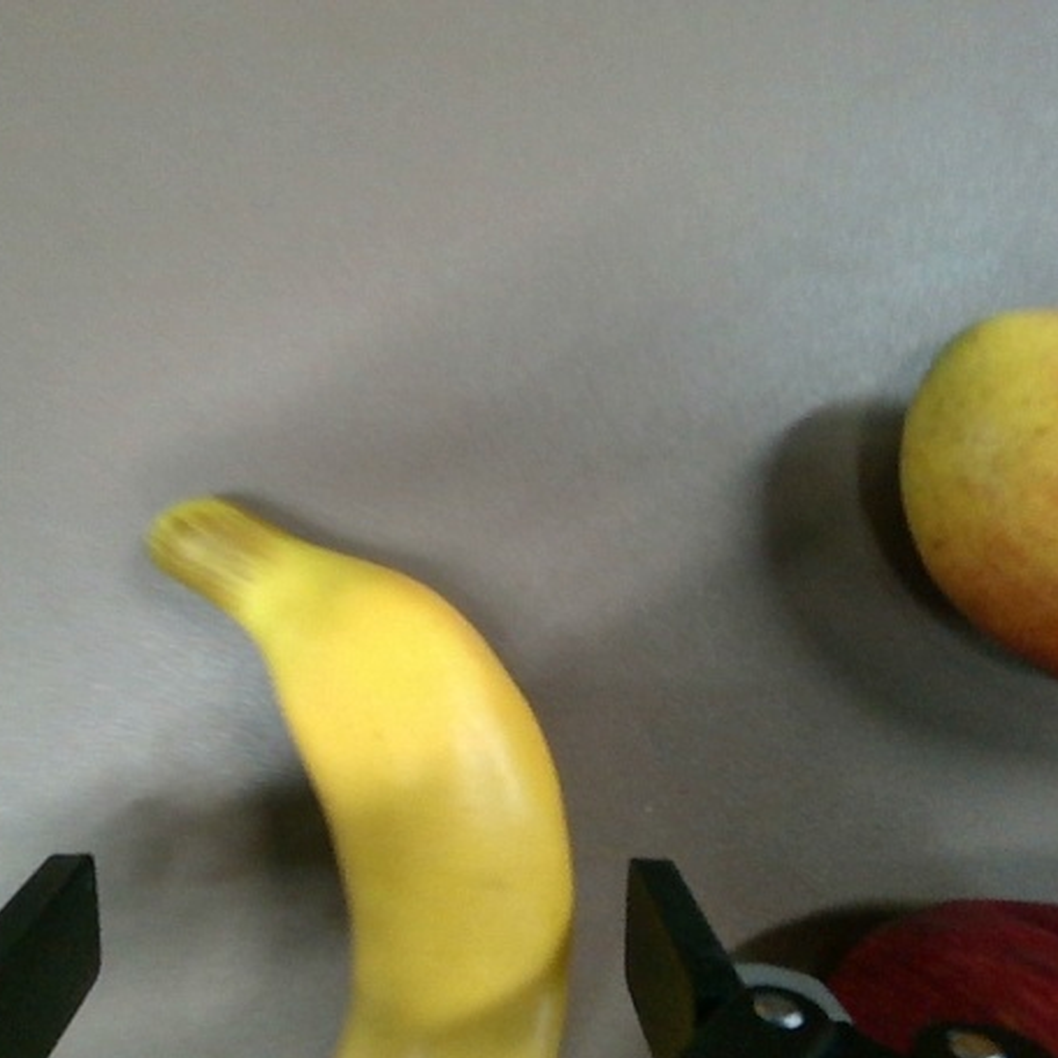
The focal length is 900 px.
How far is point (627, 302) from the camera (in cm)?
17.4
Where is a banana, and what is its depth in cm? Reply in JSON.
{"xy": [418, 741], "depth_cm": 14.1}
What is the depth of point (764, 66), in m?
0.17
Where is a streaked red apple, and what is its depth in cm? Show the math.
Pixel: (1026, 441)
Edge pixels: (1026, 312), (1026, 657)
Apparent size = 657 − 312 = 345 px
Physical size ≈ 5.5 cm
Distance from the camera = focal length × physical size ÷ apparent size = 900 × 5.5 ÷ 345 = 14.3 cm
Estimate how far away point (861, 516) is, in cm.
17.2
